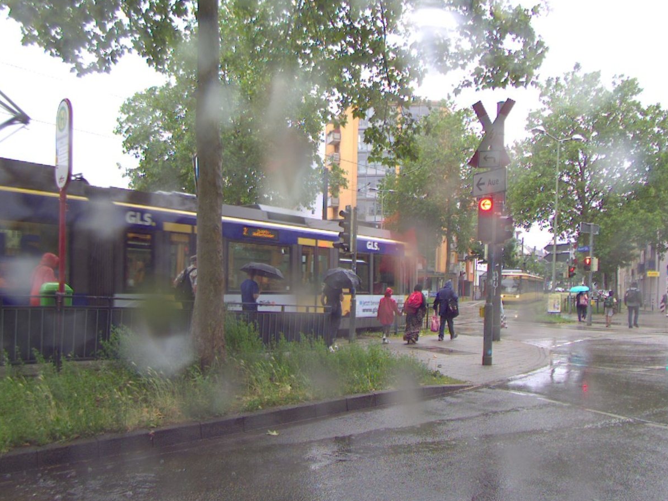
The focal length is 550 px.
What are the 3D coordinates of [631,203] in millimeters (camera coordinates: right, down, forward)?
(18101, -2660, 36054)

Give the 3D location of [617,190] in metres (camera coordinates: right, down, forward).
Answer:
(18.03, -3.62, 37.57)

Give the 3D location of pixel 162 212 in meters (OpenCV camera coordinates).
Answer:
(-3.60, -0.77, 11.23)

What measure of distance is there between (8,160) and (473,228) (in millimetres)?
8757

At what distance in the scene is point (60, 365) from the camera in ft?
21.4

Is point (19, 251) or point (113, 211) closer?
point (19, 251)

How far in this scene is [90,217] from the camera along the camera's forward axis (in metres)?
9.99

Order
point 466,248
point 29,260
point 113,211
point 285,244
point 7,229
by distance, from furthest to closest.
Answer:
point 285,244 > point 466,248 > point 113,211 > point 7,229 > point 29,260

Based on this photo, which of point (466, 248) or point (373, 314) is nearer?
point (466, 248)

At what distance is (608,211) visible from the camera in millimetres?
39589

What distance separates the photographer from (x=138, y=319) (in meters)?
7.89

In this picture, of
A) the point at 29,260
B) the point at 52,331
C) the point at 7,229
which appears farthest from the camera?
the point at 7,229

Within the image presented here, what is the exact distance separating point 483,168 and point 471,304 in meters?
2.57

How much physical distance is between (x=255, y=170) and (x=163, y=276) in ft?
67.2

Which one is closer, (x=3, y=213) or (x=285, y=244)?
(x=3, y=213)

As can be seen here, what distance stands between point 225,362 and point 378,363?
278 cm

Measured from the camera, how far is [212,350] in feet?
22.0

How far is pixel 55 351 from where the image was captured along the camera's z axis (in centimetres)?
691

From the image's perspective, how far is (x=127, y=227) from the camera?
1048cm

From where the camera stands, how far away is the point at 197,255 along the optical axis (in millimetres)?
6904

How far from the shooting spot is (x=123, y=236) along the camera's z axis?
34.7 feet

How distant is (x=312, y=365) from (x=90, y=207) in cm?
534

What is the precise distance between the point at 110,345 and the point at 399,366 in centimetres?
461
